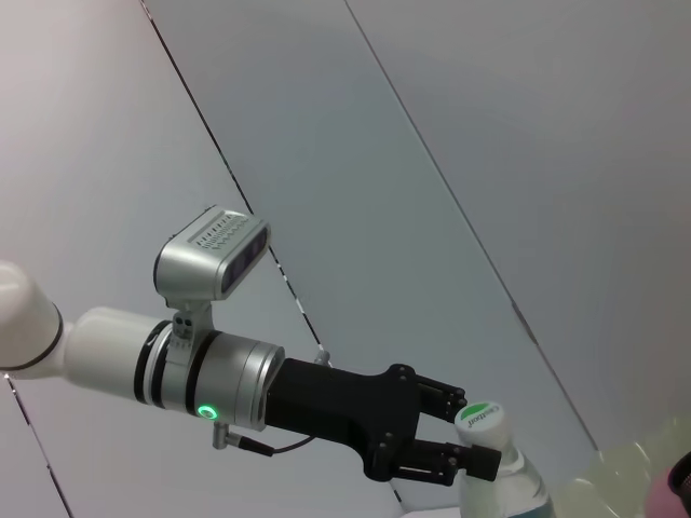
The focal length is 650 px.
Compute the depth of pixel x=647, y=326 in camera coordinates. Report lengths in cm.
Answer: About 57.0 centimeters
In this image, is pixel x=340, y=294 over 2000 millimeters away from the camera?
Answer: No
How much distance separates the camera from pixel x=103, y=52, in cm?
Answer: About 100.7 centimeters
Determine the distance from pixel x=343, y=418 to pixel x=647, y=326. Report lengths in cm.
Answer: About 29.7 centimeters
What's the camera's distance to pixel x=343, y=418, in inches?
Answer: About 17.2 inches
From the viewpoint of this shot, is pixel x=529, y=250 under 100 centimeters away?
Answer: Yes
